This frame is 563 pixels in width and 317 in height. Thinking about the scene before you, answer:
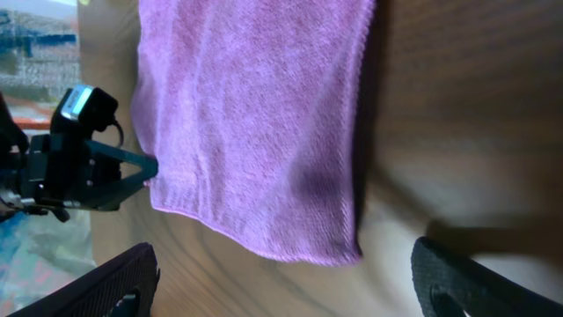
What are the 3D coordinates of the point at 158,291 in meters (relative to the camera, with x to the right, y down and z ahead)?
(-0.142, 0.159, 0.335)

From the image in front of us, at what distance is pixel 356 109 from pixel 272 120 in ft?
0.163

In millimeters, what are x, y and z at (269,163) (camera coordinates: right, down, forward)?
(-5, 3, 150)

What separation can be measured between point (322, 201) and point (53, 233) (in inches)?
49.43

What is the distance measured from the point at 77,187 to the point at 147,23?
0.570ft

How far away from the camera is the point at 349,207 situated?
11.3 centimetres

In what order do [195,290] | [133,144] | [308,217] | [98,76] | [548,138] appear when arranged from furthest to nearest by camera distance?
1. [98,76]
2. [133,144]
3. [195,290]
4. [308,217]
5. [548,138]

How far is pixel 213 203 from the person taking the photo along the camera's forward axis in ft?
0.643

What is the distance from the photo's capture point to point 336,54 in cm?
11.4

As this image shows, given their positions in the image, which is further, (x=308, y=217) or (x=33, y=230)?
(x=33, y=230)

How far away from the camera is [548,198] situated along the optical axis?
0.228 ft

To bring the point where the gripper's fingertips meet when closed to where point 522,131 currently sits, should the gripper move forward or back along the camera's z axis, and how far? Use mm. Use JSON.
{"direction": "back", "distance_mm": 22}

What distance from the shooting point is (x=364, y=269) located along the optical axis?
11.2cm

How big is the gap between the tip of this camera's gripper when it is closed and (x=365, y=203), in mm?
41

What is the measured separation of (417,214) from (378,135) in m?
0.030

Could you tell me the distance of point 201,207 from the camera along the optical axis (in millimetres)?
210

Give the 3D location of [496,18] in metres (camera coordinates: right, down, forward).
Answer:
(0.058, -0.037, 0.075)

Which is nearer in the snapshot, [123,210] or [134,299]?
[134,299]

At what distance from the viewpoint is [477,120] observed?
80mm

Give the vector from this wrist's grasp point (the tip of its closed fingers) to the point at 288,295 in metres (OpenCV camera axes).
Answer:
(0.006, 0.037, 0.054)

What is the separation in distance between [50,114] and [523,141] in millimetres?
1313

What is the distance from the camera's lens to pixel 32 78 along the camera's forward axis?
99.4 centimetres

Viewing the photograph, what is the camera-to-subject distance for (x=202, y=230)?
8.94 inches

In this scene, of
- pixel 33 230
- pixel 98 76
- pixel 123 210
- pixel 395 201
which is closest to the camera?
pixel 395 201

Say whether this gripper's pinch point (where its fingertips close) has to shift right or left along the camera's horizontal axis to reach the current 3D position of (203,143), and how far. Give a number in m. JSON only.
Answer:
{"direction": "left", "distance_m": 0.053}

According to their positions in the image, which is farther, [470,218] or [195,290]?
[195,290]

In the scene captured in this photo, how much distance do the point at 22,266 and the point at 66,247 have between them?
4.95 inches
